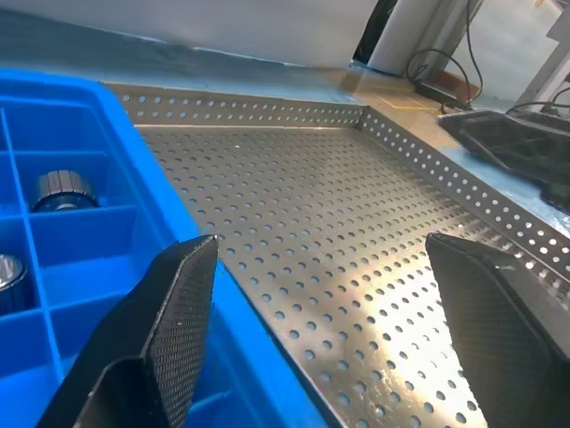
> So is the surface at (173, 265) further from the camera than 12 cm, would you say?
nope
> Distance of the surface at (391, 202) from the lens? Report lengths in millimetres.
409 mm
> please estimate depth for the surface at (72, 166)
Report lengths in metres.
0.214 m
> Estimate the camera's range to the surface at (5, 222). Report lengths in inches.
6.3 in
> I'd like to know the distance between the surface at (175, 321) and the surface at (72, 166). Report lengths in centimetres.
18.3 cm
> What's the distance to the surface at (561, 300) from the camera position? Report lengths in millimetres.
359 mm
